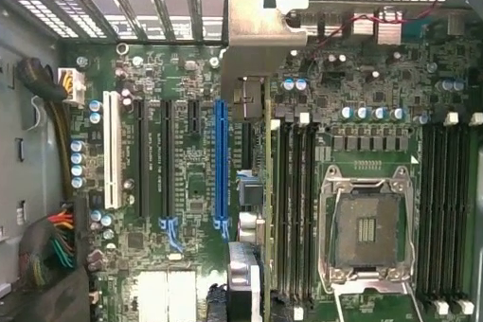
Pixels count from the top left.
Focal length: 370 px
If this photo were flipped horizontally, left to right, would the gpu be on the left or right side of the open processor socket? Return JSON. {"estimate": "right"}
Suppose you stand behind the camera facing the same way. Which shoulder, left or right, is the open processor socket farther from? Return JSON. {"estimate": "left"}
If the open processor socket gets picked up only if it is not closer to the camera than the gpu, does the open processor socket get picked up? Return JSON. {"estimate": "yes"}
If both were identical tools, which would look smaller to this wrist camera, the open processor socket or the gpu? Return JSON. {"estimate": "the open processor socket"}
